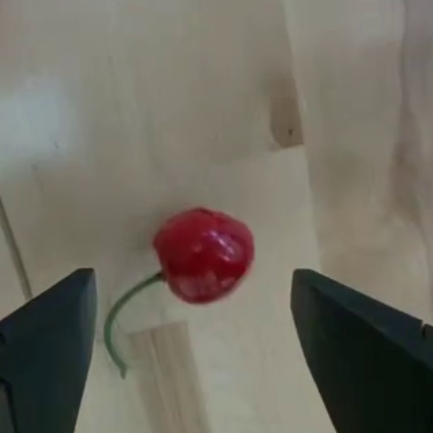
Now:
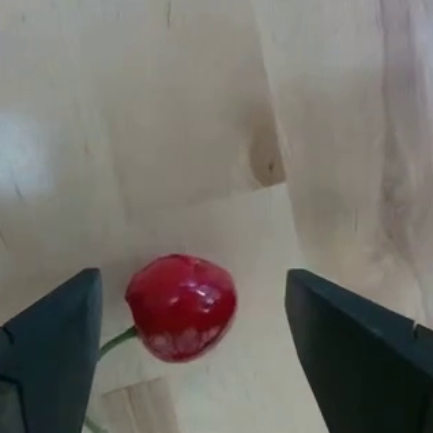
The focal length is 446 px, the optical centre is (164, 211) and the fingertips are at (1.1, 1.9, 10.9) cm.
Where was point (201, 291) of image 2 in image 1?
[222, 240]
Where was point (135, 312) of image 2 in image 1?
[162, 258]
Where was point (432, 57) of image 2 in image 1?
out of view
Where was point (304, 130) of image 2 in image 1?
[322, 96]
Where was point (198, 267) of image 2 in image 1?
[219, 220]
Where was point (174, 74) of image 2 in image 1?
[202, 40]
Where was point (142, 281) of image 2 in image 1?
[168, 231]
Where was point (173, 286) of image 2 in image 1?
[197, 236]
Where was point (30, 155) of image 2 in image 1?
[67, 116]
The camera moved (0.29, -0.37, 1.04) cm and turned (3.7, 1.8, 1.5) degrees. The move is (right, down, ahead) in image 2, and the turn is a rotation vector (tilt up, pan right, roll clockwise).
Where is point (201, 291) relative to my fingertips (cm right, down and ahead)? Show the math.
Same point in image 1: (222, 240)
Lens distortion: small
Corrected for the turn = (222, 240) rotated by (-3.7, -1.8, -1.5) degrees = (209, 268)
Parallax in y = 268 - 291 = -23 px
Pixels from centre = 268 - 211 = 57 px
Depth = (focal length * move down - pixels from centre * move ahead) / parallax = (446 * (-0.37) - 57 * 1.04) / (-23) = (-165.02 - 59.28) / (-23) = -224.3 / (-23) = 9.8 cm
Right of the camera = (x - centre x) * depth / focal length = (201 - 164) * 9.8 / 446 = 0.8 cm
Down from the camera = (y - centre y) * depth / focal length = (291 - 211) * 9.8 / 446 = 1.8 cm
Offset = (right, down, depth) - fingertips = (0.8, 1.8, 9.8) - (1.1, 1.9, 10.9) = (-0.3, -0.1, -1.1) cm
If I closed now, would that point be between the fingertips? yes
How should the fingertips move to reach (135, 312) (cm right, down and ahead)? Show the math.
Same point in image 1: (162, 258)
Lens distortion: small
Corrected for the turn = (162, 258) rotated by (-3.7, -1.8, -1.5) degrees = (150, 288)
Parallax in y = 288 - 312 = -24 px
Pixels from centre = 288 - 211 = 77 px
Depth = (focal length * move down - pixels from centre * move ahead) / parallax = (446 * (-0.37) - 77 * 1.04) / (-24) = (-165.02 - 80.08) / (-24) = -245.1 / (-24) = 10.2 cm
Right of the camera = (x - centre x) * depth / focal length = (135 - 164) * 10.2 / 446 = -0.7 cm
Down from the camera = (y - centre y) * depth / focal length = (312 - 211) * 10.2 / 446 = 2.3 cm
Offset = (right, down, depth) - fingertips = (-0.7, 2.3, 10.2) - (1.1, 1.9, 10.9) = (-1.8, 0.4, -0.7) cm
If I closed now, would that point be between the fingertips? yes
